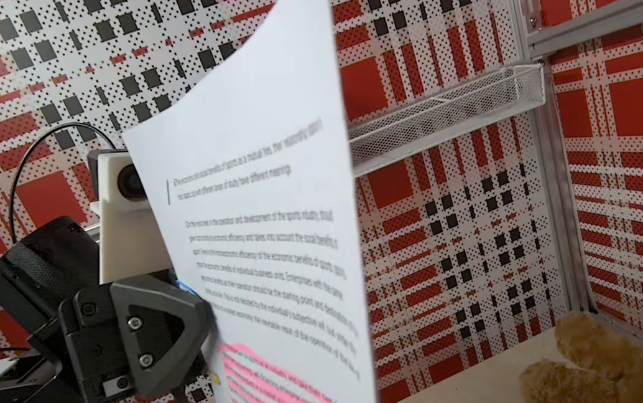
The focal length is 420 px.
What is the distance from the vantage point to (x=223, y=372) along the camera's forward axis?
0.194 m

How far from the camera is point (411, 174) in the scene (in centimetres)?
70.9

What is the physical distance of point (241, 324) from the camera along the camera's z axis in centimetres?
15.7

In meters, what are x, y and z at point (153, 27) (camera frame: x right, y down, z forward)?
(-0.222, -0.216, 0.646)

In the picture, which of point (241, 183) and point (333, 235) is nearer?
point (333, 235)

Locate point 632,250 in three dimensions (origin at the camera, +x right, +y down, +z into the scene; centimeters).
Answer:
(49.3, 7.1, 59.8)

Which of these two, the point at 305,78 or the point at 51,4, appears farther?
the point at 51,4

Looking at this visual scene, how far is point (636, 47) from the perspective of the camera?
503mm

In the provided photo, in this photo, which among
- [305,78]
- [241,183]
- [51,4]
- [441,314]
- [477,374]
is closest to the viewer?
[305,78]

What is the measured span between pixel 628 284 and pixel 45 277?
770 mm

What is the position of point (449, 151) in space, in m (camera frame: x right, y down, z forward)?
(0.224, -0.077, 0.711)

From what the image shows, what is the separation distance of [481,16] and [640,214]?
380 mm

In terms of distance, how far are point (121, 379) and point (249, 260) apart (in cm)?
17.2

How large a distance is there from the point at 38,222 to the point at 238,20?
39.3 centimetres

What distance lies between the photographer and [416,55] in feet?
2.253

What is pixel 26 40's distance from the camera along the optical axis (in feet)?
2.078

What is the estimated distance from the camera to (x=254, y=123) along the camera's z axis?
0.369 feet

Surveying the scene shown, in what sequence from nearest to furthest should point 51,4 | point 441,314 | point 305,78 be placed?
1. point 305,78
2. point 51,4
3. point 441,314

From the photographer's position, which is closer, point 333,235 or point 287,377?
point 333,235

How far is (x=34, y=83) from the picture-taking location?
25.20 inches

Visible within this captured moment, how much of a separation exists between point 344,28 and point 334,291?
0.637 meters

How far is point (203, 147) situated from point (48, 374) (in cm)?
27.9

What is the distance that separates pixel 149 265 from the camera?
28.0cm
